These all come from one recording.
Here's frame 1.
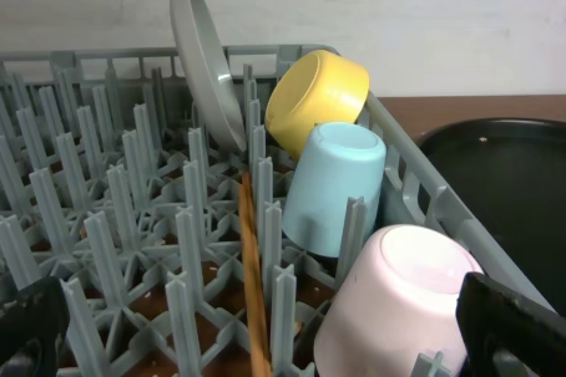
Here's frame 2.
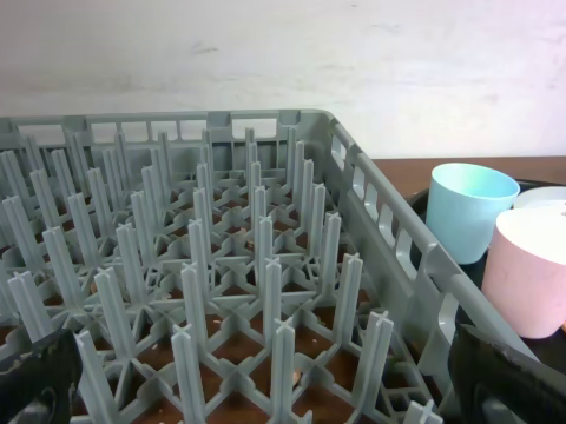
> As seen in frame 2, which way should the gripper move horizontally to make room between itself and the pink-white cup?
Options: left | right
left
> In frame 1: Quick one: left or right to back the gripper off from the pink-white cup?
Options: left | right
left
